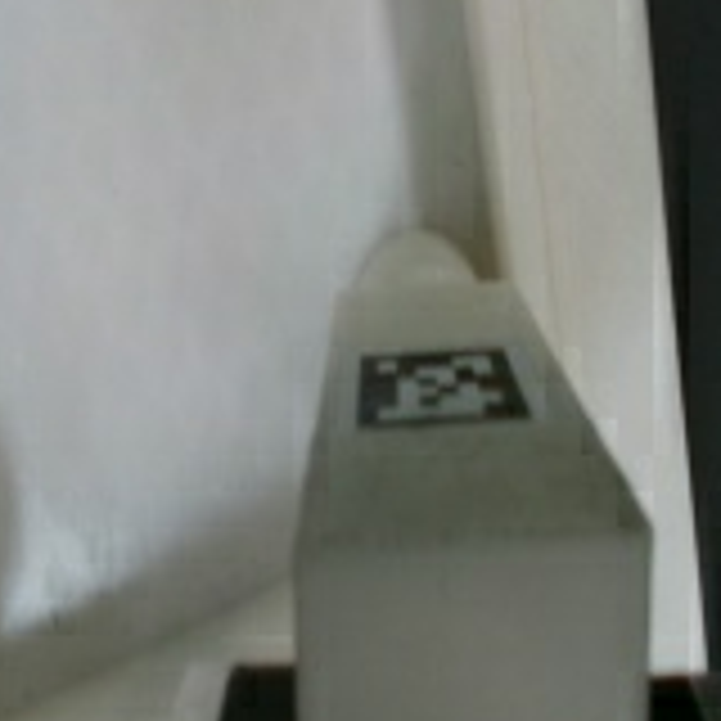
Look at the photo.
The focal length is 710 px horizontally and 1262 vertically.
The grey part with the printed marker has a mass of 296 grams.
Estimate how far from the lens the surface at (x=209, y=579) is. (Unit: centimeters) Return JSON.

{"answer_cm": 16.0}

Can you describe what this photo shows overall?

A blurry close-up shows a grey, tapered block-like part with a black and white square-patterned marker on its top and a rounded pale tip beyond it. A smooth whitish surface fills the left side, and a cream-coloured strip runs along the right. Dark areas show at the far right edge and near the bottom.

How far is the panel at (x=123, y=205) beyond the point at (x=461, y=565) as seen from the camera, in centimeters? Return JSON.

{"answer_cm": 8.8}

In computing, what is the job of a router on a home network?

It passes data between the devices on the home network and the internet.

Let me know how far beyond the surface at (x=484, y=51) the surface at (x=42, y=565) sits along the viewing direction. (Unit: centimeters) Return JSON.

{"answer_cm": 4.0}

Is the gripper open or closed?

Can't tell for sure from this view

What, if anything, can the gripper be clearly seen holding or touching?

It can't be clearly seen holding anything, though its tip is close to or against the pale surfaces around it.

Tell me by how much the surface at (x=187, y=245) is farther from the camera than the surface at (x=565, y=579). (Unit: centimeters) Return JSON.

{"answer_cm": 9.0}

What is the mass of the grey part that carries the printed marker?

296 grams

